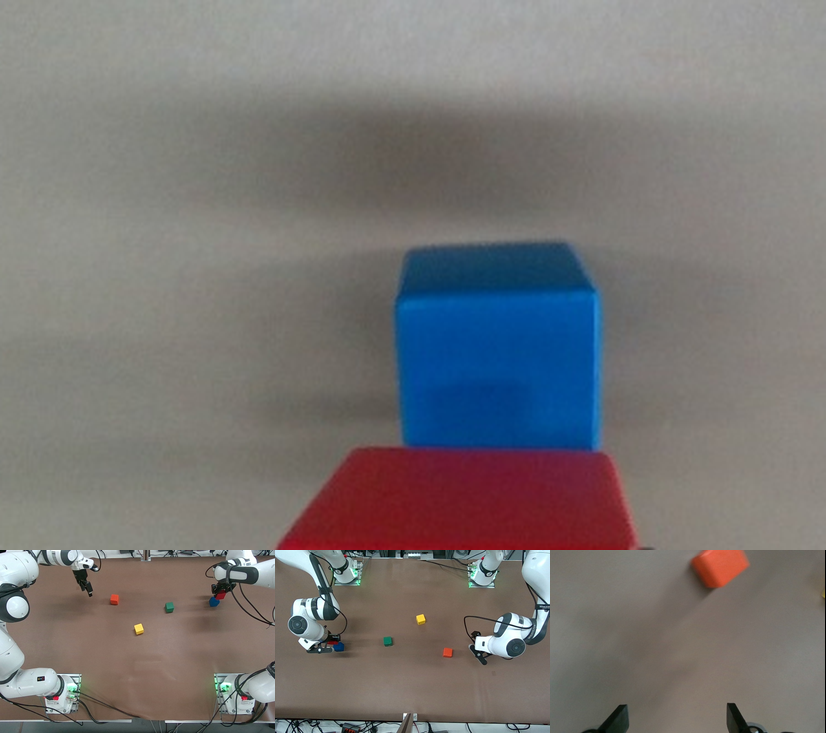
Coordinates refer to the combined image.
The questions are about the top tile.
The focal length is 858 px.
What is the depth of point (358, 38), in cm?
23.0
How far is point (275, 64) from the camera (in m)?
0.23
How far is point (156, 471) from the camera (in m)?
0.26
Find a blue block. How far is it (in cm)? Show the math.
Position in the image: (496, 348)
Edges: (396, 346), (601, 346)
Size in pixels = 601 - 396 = 205 px
Real size ~ 5.0 cm
Depth = focal length * real size / size in pixels = 858 * 5.0 / 205 = 20.9 cm
